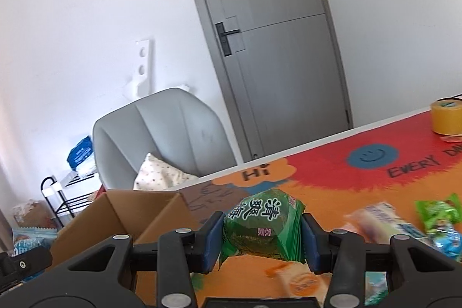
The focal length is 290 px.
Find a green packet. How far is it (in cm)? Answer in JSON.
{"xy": [262, 226], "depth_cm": 11.8}
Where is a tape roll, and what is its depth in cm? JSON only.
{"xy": [449, 113], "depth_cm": 45.0}
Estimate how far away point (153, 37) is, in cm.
173.4
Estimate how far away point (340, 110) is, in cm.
209.6
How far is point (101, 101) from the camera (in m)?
1.829
